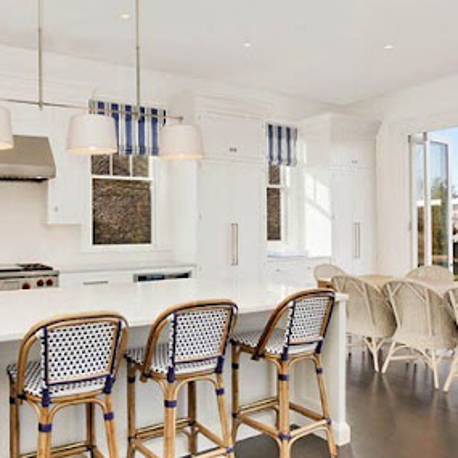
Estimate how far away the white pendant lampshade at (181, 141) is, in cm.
305.7
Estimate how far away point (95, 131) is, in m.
2.72
